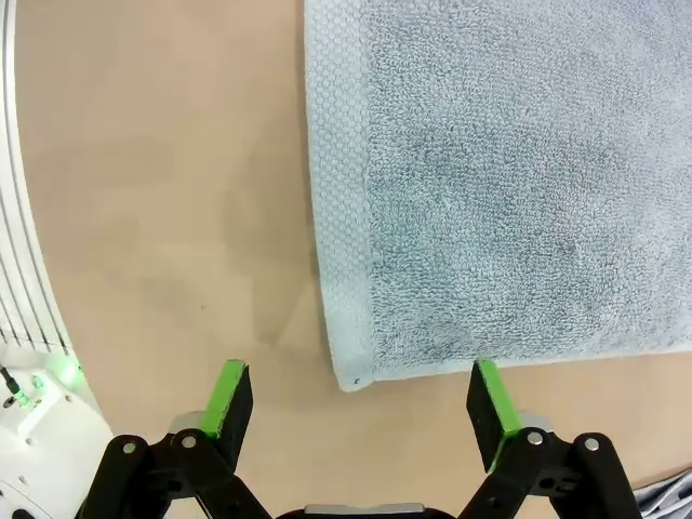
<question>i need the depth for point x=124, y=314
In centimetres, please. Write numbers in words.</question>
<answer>sixteen centimetres</answer>
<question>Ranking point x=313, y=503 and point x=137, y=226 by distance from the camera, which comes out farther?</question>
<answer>point x=313, y=503</answer>
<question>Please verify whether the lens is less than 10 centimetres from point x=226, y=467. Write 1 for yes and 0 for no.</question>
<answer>1</answer>
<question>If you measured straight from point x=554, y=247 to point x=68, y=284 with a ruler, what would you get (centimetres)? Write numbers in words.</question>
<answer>twenty-one centimetres</answer>
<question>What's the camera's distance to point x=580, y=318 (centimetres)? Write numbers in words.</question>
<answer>fifteen centimetres</answer>
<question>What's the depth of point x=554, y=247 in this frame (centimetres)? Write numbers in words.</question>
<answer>fourteen centimetres</answer>
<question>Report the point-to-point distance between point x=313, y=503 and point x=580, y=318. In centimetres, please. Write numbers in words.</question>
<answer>nineteen centimetres</answer>
